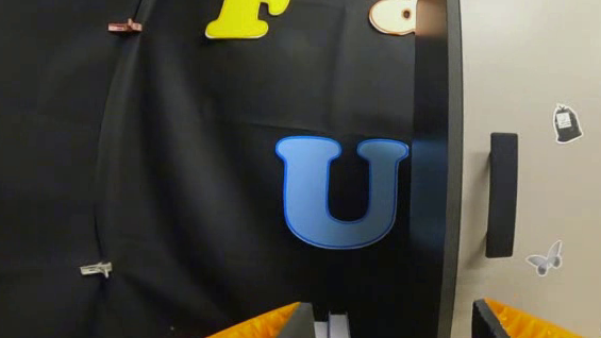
how far is it pixel <511, 241> to pixel <257, 216>
I need it in centimeters. Just the number. 65.0
Tell me: pixel <511, 241> or pixel <379, 187>, which is nearer the camera? pixel <511, 241>
need distance pixel <395, 247> to pixel <403, 61>
I need it in centimeters. Just the number. 57.8
